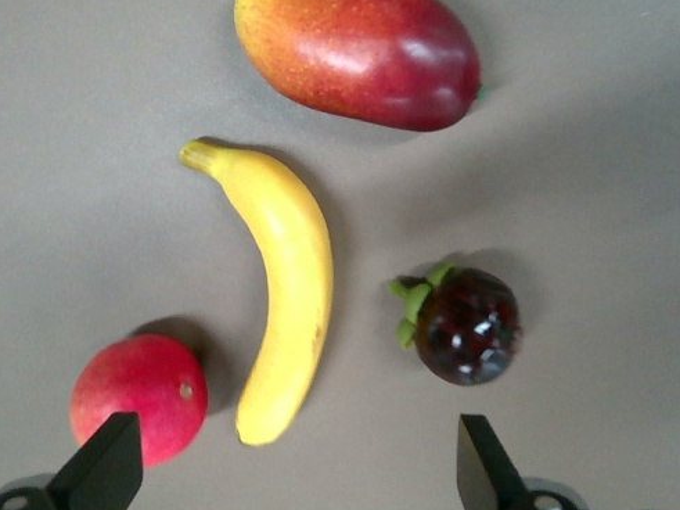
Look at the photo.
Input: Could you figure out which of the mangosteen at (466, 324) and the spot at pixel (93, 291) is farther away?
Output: The spot at pixel (93, 291).
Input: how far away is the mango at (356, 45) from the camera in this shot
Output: 22.7 cm.
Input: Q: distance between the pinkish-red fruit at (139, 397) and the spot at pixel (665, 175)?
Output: 30.7 cm.
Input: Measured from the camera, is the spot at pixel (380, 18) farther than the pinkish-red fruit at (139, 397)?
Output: No.
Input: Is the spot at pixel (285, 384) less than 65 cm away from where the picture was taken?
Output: Yes.
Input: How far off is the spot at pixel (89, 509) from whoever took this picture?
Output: 12.1 cm.
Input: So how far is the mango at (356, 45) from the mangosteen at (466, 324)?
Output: 14.4 cm.
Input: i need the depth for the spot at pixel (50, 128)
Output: 31.4 cm.
